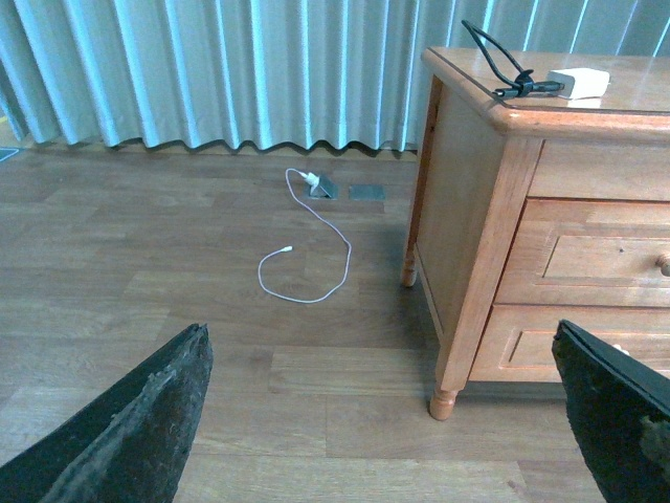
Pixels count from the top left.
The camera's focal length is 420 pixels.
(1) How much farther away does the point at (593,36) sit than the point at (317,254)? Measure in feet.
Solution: Looks like 1.2 ft.
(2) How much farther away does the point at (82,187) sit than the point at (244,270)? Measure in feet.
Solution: Looks like 1.3 ft.
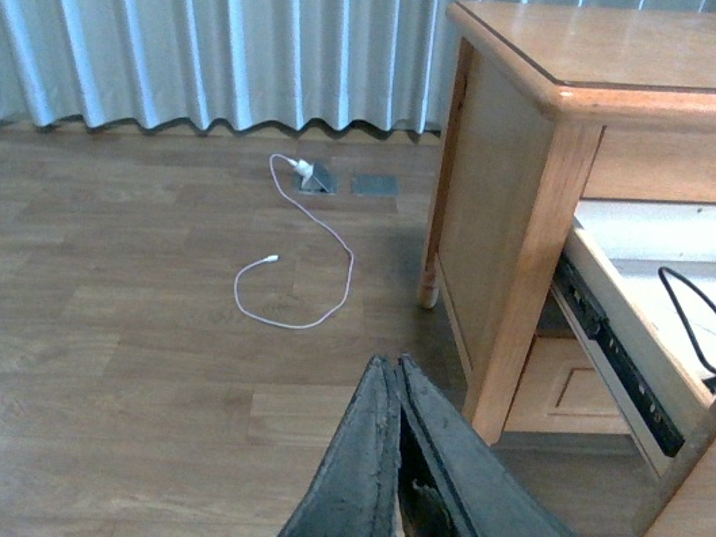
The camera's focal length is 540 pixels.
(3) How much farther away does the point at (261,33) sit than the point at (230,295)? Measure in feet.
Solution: Looks like 1.8 ft.
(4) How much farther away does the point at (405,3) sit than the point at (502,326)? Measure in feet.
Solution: Looks like 3.4 ft.
